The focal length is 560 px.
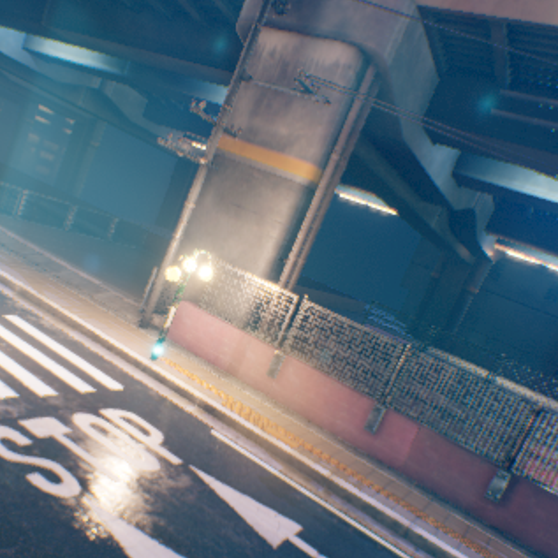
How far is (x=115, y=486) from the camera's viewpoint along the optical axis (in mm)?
6431

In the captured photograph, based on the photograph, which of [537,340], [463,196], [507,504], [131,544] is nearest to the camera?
[131,544]

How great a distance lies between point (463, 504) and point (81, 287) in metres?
10.2

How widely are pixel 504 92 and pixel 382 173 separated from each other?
5352 mm

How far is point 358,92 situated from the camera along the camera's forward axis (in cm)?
1395

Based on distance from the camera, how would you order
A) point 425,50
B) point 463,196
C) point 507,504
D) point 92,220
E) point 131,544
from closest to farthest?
1. point 131,544
2. point 507,504
3. point 425,50
4. point 463,196
5. point 92,220

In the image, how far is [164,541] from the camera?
581 centimetres

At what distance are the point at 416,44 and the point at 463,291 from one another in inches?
1160

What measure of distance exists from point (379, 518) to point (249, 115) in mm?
10082

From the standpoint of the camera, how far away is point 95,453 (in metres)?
7.01

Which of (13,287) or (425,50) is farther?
(425,50)

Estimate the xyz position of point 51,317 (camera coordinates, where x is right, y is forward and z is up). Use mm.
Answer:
(-4996, 11860, -871)

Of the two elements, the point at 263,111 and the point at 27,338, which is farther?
the point at 263,111

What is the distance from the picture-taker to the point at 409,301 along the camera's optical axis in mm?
58751

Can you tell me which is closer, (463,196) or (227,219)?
(227,219)

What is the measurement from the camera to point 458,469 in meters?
10.2

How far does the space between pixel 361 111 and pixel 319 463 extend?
29.1 feet

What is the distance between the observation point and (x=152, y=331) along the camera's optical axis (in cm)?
1329

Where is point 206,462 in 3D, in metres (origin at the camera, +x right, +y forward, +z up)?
(-1.10, 8.16, -2.75)

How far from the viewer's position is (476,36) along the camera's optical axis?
14861 mm

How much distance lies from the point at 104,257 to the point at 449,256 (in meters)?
25.0

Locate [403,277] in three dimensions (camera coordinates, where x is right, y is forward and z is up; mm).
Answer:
(11520, 54758, -61)

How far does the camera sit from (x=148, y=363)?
10.9 m
